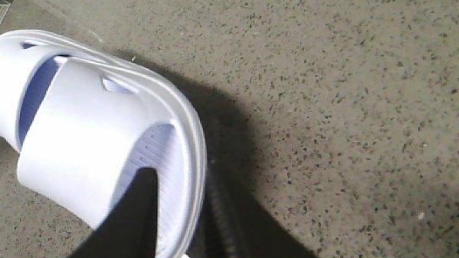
Q: What forward distance along the gripper's pointing direction separates the fingertips from the slipper?
a) 0.279 metres
b) 0.131 metres
A: b
Q: In the left-right direction, how far is the slipper from the fingers?
a) left 0.054 metres
b) right 0.054 metres
A: a
